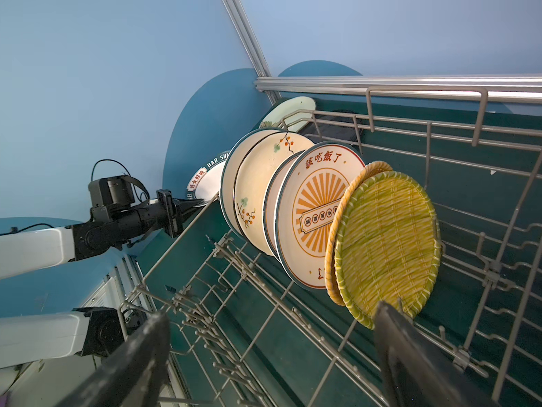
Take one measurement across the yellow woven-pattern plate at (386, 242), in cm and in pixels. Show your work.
True size ≈ 17.6 cm
Opposite edges: (358, 321), (411, 177)
Apparent size = √((411 - 358)² + (321 - 177)²) = 153 px
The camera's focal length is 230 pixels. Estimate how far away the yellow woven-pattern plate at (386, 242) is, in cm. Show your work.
Distance from the camera = focal length · true size / apparent size = 230 · 17.6 / 153 = 26.5 cm
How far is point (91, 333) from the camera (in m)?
0.354
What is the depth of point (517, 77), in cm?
36.8
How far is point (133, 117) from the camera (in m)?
0.624
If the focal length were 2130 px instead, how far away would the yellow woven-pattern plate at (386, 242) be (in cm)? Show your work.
Distance from the camera = focal length · true size / apparent size = 2130 · 17.6 / 153 = 245.0 cm
